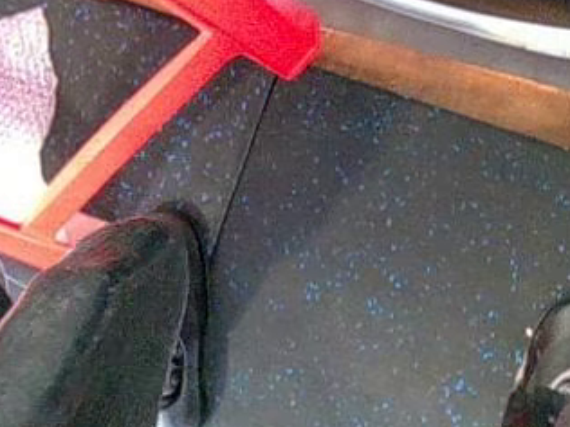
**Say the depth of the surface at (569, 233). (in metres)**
That's 0.585 m.

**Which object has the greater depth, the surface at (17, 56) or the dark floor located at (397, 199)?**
The surface at (17, 56), by depth.

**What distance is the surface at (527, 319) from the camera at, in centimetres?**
59.2 cm or so.

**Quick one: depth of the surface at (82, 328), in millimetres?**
I'd say 69 mm.

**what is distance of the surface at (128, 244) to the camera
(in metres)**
The depth is 0.084 m.

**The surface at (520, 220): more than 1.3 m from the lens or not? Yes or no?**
no

